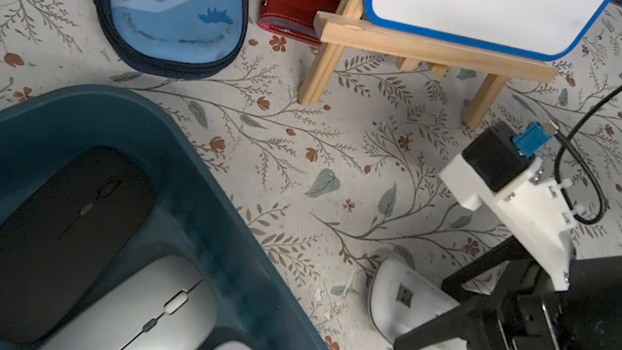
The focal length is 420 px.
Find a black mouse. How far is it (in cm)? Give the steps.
Location: (38, 265)
Edge pixels: (18, 208), (96, 280)
Apparent span = sqrt((96 - 18)**2 + (280 - 208)**2) = 106 px
Real span ~ 5.6 cm
Distance from the camera = focal length * real span / apparent span = 420 * 5.6 / 106 = 22.2 cm
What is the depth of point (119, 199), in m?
0.254
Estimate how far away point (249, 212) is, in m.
0.312
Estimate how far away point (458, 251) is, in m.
0.372
